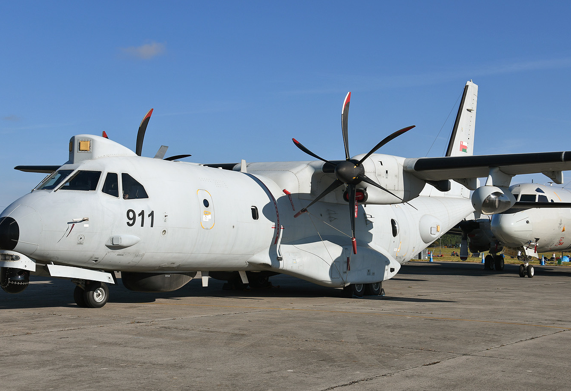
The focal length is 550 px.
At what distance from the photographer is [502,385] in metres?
5.41

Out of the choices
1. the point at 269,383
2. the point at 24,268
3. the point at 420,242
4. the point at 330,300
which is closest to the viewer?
the point at 269,383

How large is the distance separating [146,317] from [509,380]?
21.6 ft

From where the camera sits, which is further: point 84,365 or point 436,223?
point 436,223

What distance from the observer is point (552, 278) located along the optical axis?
24.6 meters

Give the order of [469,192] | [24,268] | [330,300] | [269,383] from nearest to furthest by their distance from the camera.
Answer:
[269,383] < [24,268] < [330,300] < [469,192]

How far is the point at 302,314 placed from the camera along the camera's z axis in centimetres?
1095

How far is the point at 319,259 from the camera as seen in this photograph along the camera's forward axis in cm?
1451

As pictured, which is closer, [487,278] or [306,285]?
[306,285]

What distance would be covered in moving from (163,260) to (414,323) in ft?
17.3

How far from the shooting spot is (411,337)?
327 inches

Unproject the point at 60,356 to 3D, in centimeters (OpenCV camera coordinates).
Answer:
(-271, 193, 668)

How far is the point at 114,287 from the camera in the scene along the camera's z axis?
54.2ft

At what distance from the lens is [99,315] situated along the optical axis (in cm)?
1023

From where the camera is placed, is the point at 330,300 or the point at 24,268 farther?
the point at 330,300

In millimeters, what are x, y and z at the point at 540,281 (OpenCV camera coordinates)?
(10493, 3527, 22492)

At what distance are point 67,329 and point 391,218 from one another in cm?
1129

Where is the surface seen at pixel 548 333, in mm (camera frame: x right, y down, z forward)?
(4227, 2218, 8779)

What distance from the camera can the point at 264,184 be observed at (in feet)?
47.8

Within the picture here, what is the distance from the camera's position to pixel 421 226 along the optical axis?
61.6ft

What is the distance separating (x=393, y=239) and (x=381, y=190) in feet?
10.5

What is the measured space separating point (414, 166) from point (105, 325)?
9.11 m

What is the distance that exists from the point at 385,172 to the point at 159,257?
21.3 feet
